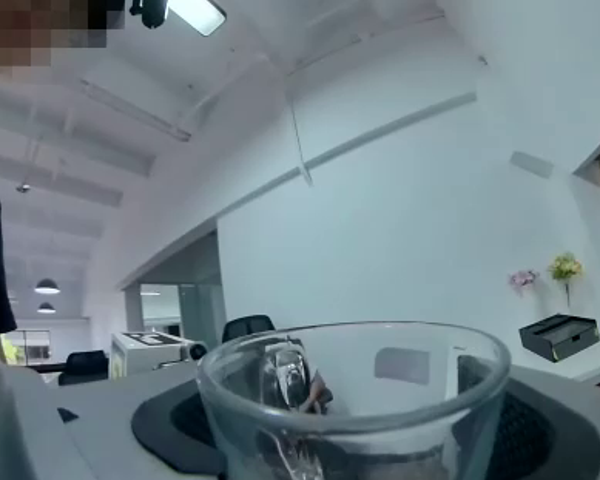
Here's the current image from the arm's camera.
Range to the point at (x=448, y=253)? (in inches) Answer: 41.0 in from the camera.
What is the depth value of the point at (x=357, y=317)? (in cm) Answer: It's roughly 128.6 cm from the lens.
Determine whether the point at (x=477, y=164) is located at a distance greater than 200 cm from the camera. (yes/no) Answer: No
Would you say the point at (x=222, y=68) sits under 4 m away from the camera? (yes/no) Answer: Yes
